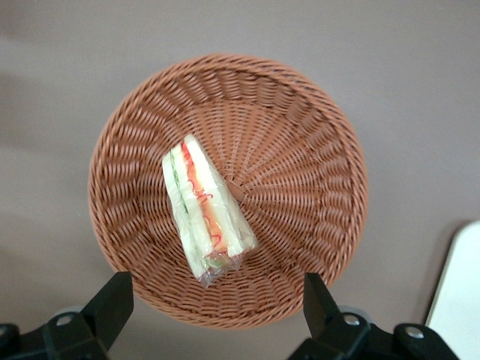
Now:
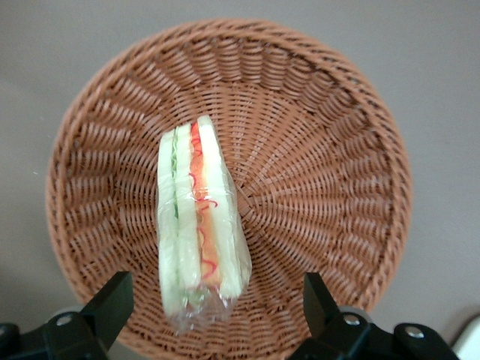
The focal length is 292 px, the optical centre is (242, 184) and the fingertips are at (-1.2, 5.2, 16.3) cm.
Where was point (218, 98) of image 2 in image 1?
[196, 118]
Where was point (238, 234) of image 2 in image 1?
[236, 214]
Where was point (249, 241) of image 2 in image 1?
[251, 219]
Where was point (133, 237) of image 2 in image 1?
[163, 241]
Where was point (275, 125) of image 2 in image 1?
[244, 125]
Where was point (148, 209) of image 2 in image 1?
[169, 217]
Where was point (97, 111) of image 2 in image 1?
[111, 155]
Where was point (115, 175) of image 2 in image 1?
[136, 199]
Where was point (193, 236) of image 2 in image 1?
[200, 220]
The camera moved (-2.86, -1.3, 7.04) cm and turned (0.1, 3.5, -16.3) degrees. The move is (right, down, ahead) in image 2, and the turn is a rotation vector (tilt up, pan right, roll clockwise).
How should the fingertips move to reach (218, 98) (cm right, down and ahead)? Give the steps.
Same point in image 1: (196, 118)
Lens distortion: small
With the camera's turn undone = (196, 118) rotated by (-0.1, -3.5, 16.3) degrees = (198, 105)
Disparity in x = 198 - 218 = -20 px
Pixels from centre = 198 - 242 = -44 px
Depth = (focal length × move right - pixels from centre × move ahead) / disparity = (292 × (-2.86) - (-44) × 7.04) / (-20) = (-835.12 - (-309.76)) / (-20) = -525.36 / (-20) = 26.3 cm
Right of the camera = (x - centre x) × depth / focal length = (218 - 242) × 26.3 / 292 = -2.2 cm
Down from the camera = (y - centre y) × depth / focal length = (98 - 184) × 26.3 / 292 = -7.7 cm
Offset = (right, down, depth) - fingertips = (-2.2, -7.7, 26.3) - (-1.2, 5.2, 16.3) = (-1.0, -12.9, 10.0) cm
Would closing now pinch that exact spot? no
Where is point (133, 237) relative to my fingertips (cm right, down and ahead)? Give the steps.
Same point in image 1: (163, 241)
Lens distortion: small
With the camera's turn undone = (163, 241) rotated by (-0.1, -3.5, 16.3) degrees = (130, 215)
Disparity in y = 215 - 237 = -22 px
Pixels from centre = 215 - 184 = 31 px
Depth = (focal length × move down - pixels from centre × move ahead) / disparity = (292 × (-1.3) - 31 × 7.04) / (-22) = (-379.6 - 218.24) / (-22) = -597.84 / (-22) = 27.2 cm
Right of the camera = (x - centre x) × depth / focal length = (133 - 242) × 27.2 / 292 = -10.2 cm
Down from the camera = (y - centre y) × depth / focal length = (237 - 184) × 27.2 / 292 = 4.9 cm
Offset = (right, down, depth) - fingertips = (-10.2, 4.9, 27.2) - (-1.2, 5.2, 16.3) = (-9.0, -0.3, 10.9) cm
Would closing now pinch that exact spot? no
